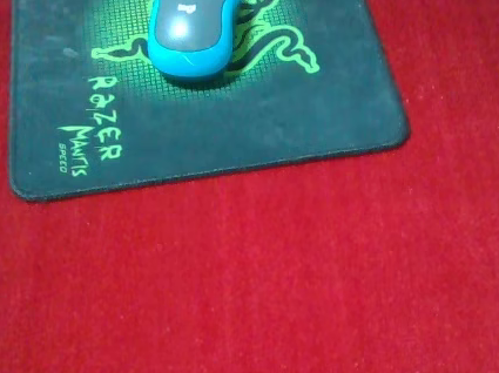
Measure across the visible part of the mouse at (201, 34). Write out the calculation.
Real size: about 5.4 cm
Opposite edges: (148, 34), (234, 34)
Apparent size = 234 - 148 = 86 px
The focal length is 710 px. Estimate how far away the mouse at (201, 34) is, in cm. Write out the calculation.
Depth = focal length * real size / apparent size = 710 * 5.4 / 86 = 44.6 cm
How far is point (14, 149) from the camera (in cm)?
44.2
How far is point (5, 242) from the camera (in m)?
0.409
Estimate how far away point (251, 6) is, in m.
0.508
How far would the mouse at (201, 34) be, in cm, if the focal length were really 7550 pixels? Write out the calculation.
Depth = focal length * real size / apparent size = 7550 * 5.4 / 86 = 474.1 cm
